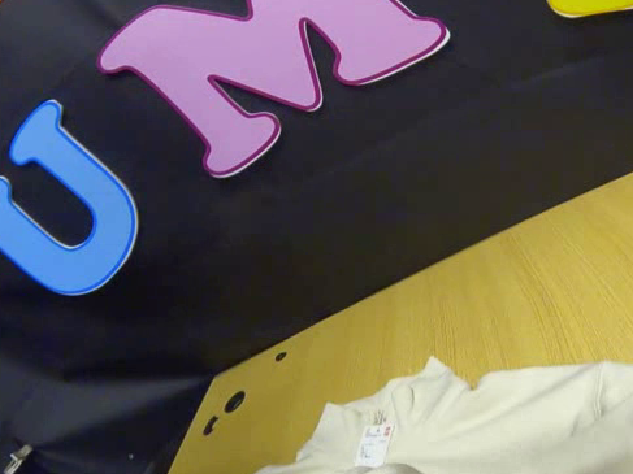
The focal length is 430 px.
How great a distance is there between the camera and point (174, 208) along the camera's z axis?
520 mm

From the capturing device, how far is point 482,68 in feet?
1.591

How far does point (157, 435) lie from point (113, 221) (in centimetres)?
51.4

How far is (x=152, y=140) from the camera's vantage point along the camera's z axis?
476 mm

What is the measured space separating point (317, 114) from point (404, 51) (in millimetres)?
142

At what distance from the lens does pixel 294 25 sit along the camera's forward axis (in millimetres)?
434

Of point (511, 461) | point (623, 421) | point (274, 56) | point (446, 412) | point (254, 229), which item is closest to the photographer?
point (623, 421)

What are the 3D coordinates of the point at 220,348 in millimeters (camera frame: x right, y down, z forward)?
(-162, 202, 652)

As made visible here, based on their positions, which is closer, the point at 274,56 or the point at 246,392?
the point at 274,56

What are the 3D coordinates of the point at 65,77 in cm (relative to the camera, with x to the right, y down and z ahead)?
(-31.0, -25.1, 41.7)

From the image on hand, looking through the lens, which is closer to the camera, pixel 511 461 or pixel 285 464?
pixel 511 461

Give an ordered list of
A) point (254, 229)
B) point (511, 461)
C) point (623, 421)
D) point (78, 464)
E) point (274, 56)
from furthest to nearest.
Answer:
point (78, 464) → point (254, 229) → point (274, 56) → point (511, 461) → point (623, 421)

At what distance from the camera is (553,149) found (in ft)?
1.739

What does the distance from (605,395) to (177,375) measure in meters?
0.656

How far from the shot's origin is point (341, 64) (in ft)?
1.527

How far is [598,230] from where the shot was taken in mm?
471

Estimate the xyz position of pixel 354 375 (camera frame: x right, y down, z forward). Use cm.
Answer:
(5.0, 21.4, 53.6)

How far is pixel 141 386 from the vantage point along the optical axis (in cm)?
66.5

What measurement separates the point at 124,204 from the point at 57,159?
0.123m

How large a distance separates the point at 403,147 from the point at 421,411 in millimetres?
366

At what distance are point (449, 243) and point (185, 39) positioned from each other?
483 millimetres

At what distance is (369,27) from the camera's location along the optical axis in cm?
44.7

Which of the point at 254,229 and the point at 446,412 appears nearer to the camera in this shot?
the point at 446,412
